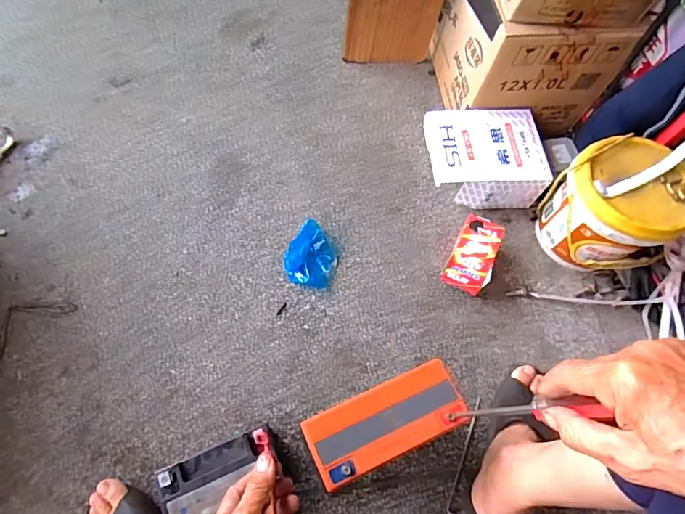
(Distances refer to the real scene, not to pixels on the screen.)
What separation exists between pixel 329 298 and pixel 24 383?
470mm

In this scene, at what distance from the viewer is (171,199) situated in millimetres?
769

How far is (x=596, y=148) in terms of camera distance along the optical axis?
2.272 ft

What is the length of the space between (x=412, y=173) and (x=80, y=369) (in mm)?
654

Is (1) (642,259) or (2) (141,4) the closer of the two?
(1) (642,259)

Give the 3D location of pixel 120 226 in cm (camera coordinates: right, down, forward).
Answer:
(-38.8, -5.3, 73.5)

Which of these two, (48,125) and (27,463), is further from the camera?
(48,125)

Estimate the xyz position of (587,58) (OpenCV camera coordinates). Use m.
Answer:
(0.390, -0.318, 0.732)

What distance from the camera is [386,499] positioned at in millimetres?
607

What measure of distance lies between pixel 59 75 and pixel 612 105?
1.039 meters

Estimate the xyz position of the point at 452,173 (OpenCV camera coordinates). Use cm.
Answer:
(18.3, -14.0, 75.2)

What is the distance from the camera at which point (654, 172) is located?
0.681 meters

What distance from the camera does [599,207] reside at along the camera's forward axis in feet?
2.133

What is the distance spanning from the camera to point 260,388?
650 mm

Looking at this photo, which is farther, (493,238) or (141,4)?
(141,4)

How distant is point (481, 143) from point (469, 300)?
0.271 m

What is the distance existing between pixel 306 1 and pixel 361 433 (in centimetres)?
96.2

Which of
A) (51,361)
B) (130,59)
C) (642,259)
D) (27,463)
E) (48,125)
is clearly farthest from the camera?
(130,59)

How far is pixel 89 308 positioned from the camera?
2.186 feet

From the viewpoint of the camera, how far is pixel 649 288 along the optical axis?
29.51 inches

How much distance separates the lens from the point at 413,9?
864mm

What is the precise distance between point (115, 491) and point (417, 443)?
385 mm

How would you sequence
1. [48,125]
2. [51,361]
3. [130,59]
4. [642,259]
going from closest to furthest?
[51,361]
[642,259]
[48,125]
[130,59]
